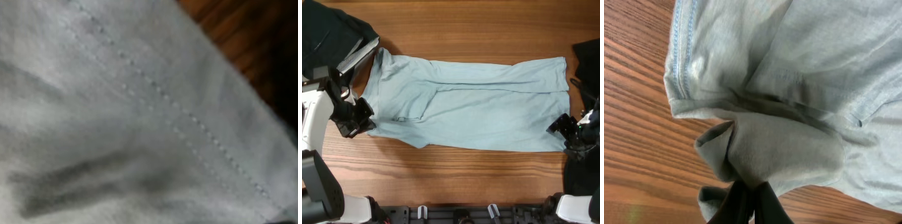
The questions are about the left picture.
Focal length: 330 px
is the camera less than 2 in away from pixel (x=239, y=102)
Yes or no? no
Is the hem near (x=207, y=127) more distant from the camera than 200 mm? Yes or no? no
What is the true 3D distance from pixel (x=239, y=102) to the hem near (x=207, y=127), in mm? approximately 10 mm
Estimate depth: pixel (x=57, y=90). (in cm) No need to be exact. approximately 8 cm
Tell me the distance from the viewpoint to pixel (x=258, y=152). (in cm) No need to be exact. approximately 8 cm
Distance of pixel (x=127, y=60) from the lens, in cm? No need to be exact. approximately 8 cm
